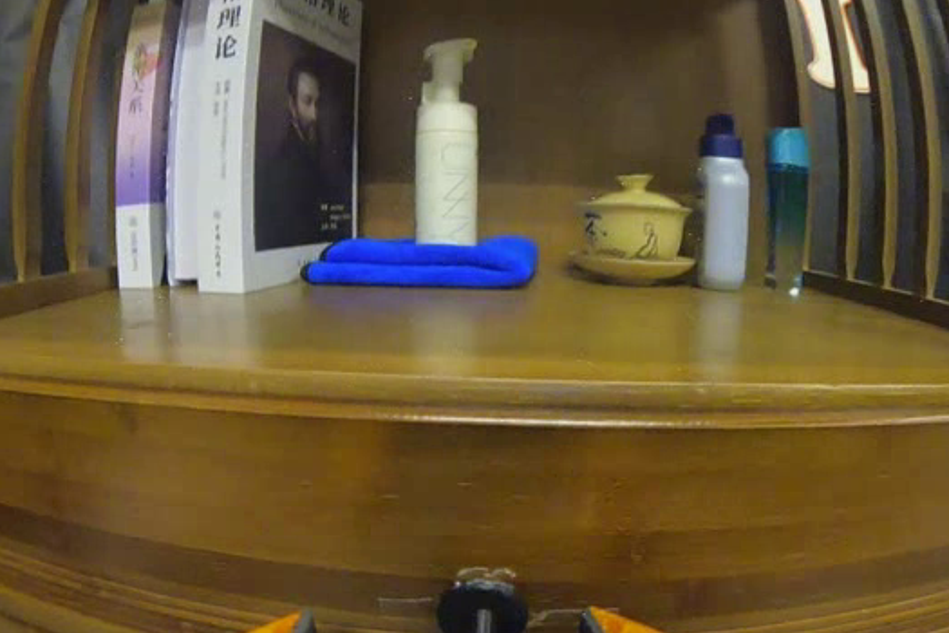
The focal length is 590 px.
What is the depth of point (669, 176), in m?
0.466
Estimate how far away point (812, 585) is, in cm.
15.4
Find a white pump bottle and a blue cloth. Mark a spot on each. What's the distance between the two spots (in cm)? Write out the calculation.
White pump bottle: pixel (449, 118), depth ≈ 37.2 cm
Blue cloth: pixel (400, 263), depth ≈ 35.9 cm
Offset in the image plane ≈ 12.6 cm
Depth offset = 37.2 − 35.9 = 1.3 cm
Distance = √(offset in the image plane² + depth offset²) = √(12.6² + 1.3²) = 12.7 cm
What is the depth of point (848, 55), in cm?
30.8
